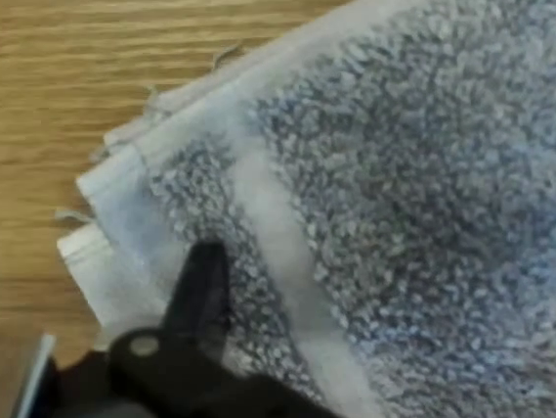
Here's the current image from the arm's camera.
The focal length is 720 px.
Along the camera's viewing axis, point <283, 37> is 158 millimeters out.
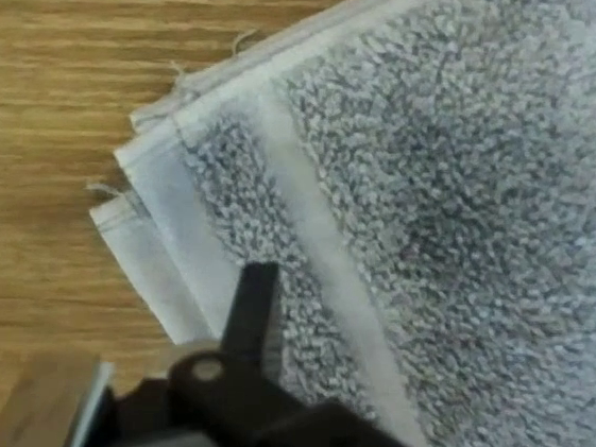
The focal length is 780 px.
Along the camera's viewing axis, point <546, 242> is 192 millimeters out.
